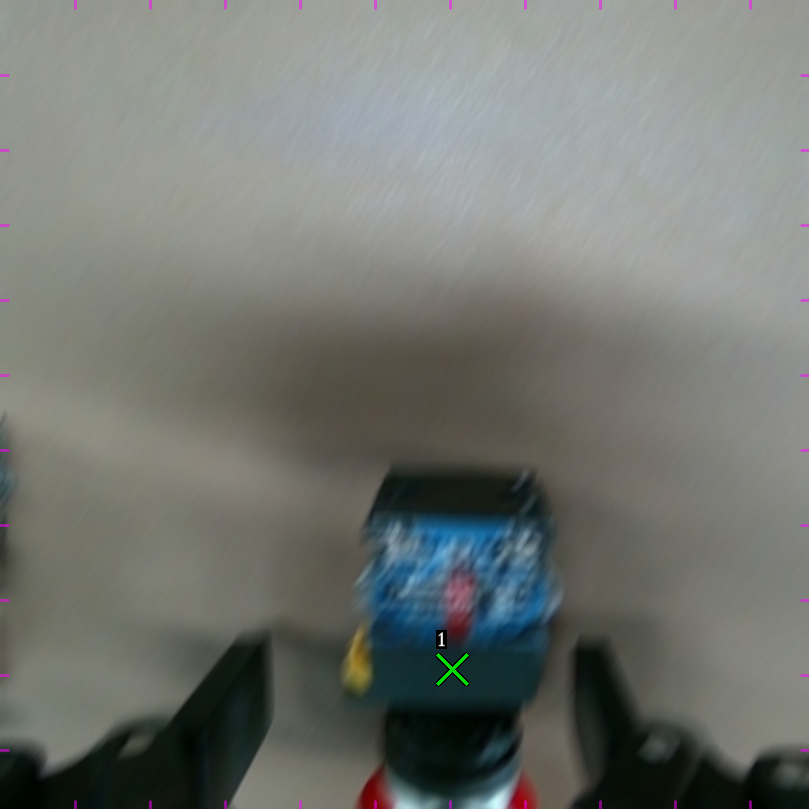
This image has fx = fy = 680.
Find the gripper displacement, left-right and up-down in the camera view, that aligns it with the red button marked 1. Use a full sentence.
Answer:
The end effector points straight at the red button marked 1 after shifting 0.7 centimeters to the right and 1.8 centimeters up.
